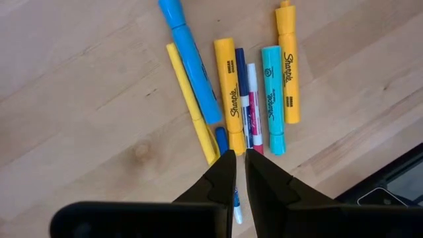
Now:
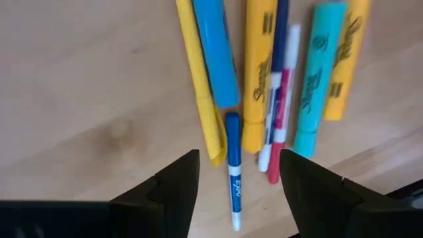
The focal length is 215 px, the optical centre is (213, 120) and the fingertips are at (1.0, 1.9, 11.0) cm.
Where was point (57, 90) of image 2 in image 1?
[99, 127]
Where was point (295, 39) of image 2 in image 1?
[253, 72]
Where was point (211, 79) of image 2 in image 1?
[201, 106]
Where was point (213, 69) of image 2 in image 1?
[201, 100]
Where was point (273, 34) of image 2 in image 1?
[236, 71]
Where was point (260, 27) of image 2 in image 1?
[226, 69]
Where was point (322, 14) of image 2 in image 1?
[266, 55]
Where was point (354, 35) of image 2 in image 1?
[291, 65]
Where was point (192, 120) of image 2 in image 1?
[192, 136]
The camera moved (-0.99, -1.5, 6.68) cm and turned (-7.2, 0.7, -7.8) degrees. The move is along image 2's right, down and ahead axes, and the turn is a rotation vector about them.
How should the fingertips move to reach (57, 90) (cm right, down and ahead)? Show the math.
In image 1: (99, 127)
Lens distortion: small
Without the rotation = (99, 127) rotated by (7.2, -0.7, 7.8) degrees = (97, 84)
Parallax in x = 97 - 57 = 40 px
Pixels from centre = 97 - 213 = -116 px
Depth = (focal length * move right - pixels from centre * move ahead) / parallax = (215 * (-0.99) - (-116) * 6.68) / 40 = (-212.85 - (-774.88)) / 40 = 562.03 / 40 = 14.1 cm
Right of the camera: about -10.4 cm
Down from the camera: about -2.0 cm
Offset = (right, down, depth) - fingertips = (-10.4, -2.0, 14.1) - (1.0, 1.9, 11.0) = (-11.4, -3.9, 3.1) cm
Between the fingers? no
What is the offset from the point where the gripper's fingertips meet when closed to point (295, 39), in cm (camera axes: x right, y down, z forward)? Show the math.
In image 1: (253, 72)
Lens distortion: small
Without the rotation = (253, 72) rotated by (7.2, -0.7, 7.8) degrees = (260, 49)
Parallax in x = 260 - 295 = -35 px
Pixels from centre = 260 - 213 = 47 px
Depth = (focal length * move right - pixels from centre * move ahead) / parallax = (215 * (-0.99) - 47 * 6.68) / (-35) = (-212.85 - 313.96) / (-35) = -526.81 / (-35) = 15.1 cm
Right of the camera = (x - centre x) * depth / focal length = (295 - 213) * 15.1 / 215 = 5.8 cm
Down from the camera = (y - centre y) * depth / focal length = (39 - 120) * 15.1 / 215 = -5.7 cm
Offset = (right, down, depth) - fingertips = (5.8, -5.7, 15.1) - (1.0, 1.9, 11.0) = (4.8, -7.6, 4.1) cm
Between the fingers? no
